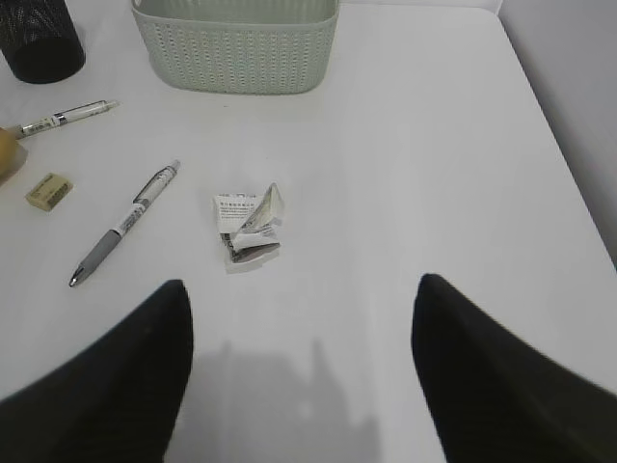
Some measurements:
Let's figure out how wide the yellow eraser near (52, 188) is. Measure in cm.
2.3 cm
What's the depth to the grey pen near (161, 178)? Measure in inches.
17.1 in
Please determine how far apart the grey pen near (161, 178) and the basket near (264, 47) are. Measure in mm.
164 mm
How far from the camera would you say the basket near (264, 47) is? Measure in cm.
46.9 cm
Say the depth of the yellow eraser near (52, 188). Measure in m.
0.419 m
